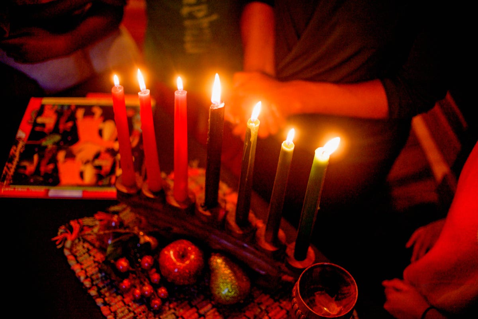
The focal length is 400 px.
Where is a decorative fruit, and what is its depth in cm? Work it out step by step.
Position in the image: (227, 280)
Endpoints: (214, 253), (237, 302)
Size in pixels = √((237 − 214)² + (302 − 253)²) = 54 px
Physical size ≈ 8.9 cm
Distance from the camera = focal length × physical size / size in pixels = 400 × 8.9 / 54 = 65.9 cm
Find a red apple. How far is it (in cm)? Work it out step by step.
Position in the image: (181, 262)
Endpoints: (165, 246), (196, 279)
Size in pixels = √((196 − 165)² + (279 − 246)²) = 45 px
Physical size ≈ 7.7 cm
Distance from the camera = focal length × physical size / size in pixels = 400 × 7.7 / 45 = 68.4 cm
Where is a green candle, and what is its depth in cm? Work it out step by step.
Position in the image: (247, 169)
Endpoints: (240, 226), (257, 102)
Size in pixels = √((257 − 240)² + (226 − 102)²) = 125 px
Physical size ≈ 19.1 cm
Distance from the camera = focal length × physical size / size in pixels = 400 × 19.1 / 125 = 61.1 cm
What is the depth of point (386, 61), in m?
0.922
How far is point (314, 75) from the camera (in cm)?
100.0
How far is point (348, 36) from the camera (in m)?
0.886
